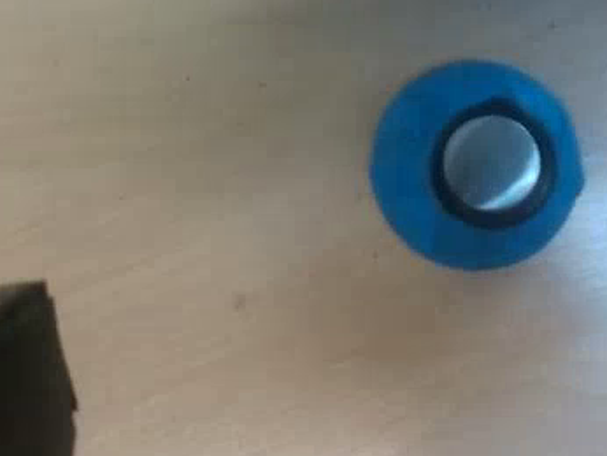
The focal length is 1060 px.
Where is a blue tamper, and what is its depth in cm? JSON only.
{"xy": [478, 165], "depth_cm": 19.4}
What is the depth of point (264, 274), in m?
0.265
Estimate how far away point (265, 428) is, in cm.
26.1
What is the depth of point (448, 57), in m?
0.267
